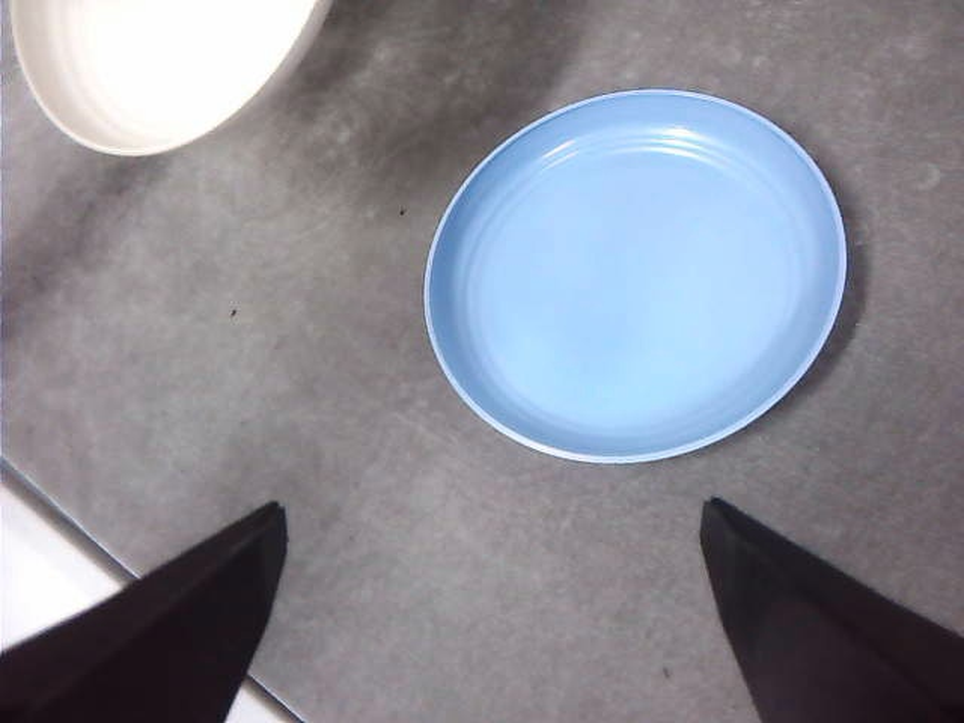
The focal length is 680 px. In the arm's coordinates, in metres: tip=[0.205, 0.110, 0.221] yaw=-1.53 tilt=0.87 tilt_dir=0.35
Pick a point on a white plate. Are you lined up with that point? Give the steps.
White plate: at (152, 62)
Where the gripper would land if lowered vertically: (649, 619)
Gap right in the image ≈ -0.213 m
Gap up in the image ≈ 0.263 m
Image right, in the arm's axes = (cos(yaw), sin(yaw)) = (cos(-1.53), sin(-1.53)) = (0.041, -0.999)
Image up, in the arm's axes = (-sin(yaw), cos(yaw)) = (0.999, 0.041)
Move = gap right · image right + gap up · image up = -0.213 · (0.041, -0.999) + 0.263 · (0.999, 0.041) = (0.254, 0.224) m
Goal = tip + move = (0.205, 0.110) + (0.254, 0.224) = (0.459, 0.334) m
Length of the move = √(0.254² + 0.224²) = 0.339 m
Lined up (within 0.02 m)? 0.339 ≥ 0.02, so no
